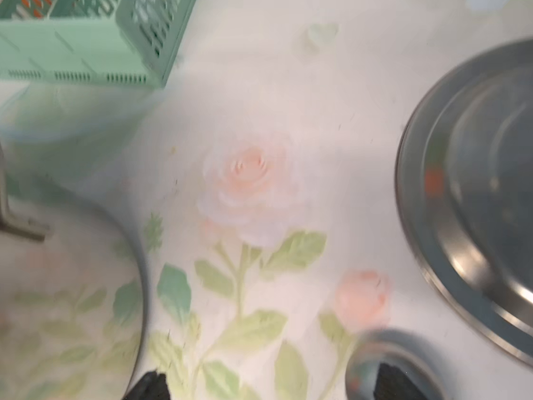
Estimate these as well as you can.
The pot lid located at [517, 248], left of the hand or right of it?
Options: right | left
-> right
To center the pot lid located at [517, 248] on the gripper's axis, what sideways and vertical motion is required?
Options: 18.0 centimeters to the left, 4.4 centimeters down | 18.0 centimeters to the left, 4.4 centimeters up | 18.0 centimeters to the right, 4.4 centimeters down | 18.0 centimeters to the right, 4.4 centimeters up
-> 18.0 centimeters to the right, 4.4 centimeters down
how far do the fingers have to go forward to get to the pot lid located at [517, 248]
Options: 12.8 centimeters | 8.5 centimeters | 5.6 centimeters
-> 12.8 centimeters
